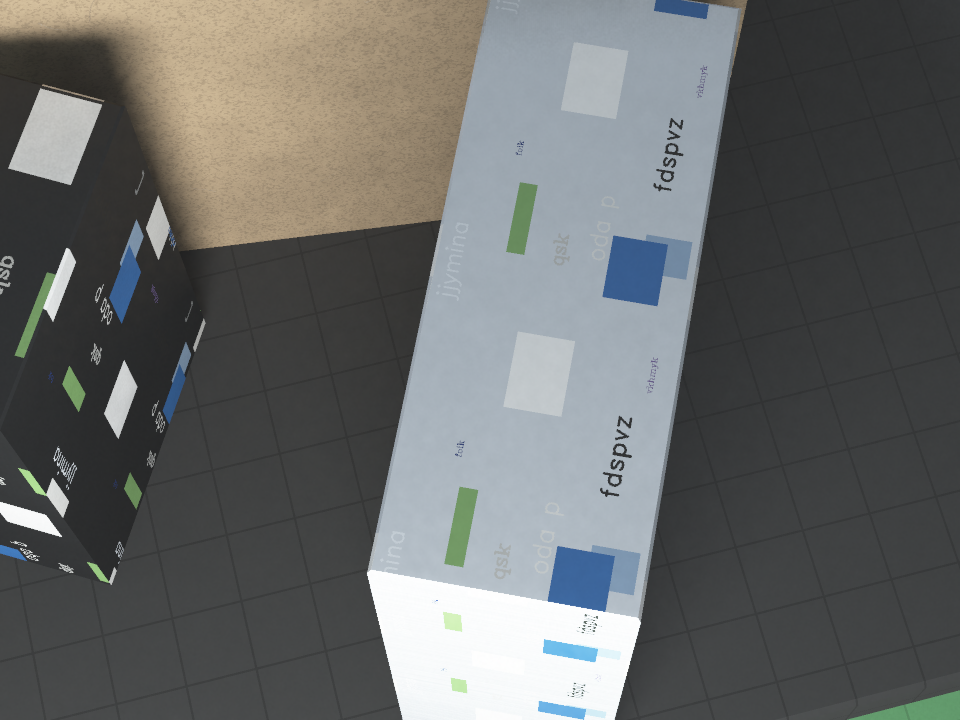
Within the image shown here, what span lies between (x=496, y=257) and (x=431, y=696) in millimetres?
164

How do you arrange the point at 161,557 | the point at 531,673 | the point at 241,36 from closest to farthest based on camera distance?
the point at 531,673
the point at 241,36
the point at 161,557

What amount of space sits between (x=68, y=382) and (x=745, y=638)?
0.244 meters

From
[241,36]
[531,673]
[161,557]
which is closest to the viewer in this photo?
[531,673]

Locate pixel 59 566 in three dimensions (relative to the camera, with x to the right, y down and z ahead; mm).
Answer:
(-140, 69, 704)

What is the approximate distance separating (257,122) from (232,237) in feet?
0.288

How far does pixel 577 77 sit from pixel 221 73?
0.139m

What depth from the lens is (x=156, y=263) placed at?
65.8 centimetres

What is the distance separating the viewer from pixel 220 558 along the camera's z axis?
28.06 inches

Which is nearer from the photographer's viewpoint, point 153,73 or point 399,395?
point 153,73

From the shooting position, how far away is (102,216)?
0.590 metres

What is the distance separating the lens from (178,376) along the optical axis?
2.372 ft

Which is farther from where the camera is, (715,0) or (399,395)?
(399,395)

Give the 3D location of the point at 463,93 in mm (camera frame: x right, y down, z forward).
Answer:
(-5, -83, 665)

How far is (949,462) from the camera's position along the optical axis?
722mm

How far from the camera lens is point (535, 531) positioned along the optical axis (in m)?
0.498

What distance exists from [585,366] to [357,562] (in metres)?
0.221

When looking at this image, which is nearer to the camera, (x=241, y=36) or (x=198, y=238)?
(x=241, y=36)

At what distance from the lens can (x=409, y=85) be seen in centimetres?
65.5

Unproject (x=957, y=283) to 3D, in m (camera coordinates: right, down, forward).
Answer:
(0.167, -0.027, 0.744)

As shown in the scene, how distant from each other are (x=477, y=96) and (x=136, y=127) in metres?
0.161

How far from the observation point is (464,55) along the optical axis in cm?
64.1

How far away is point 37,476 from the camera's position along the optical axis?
1.952ft
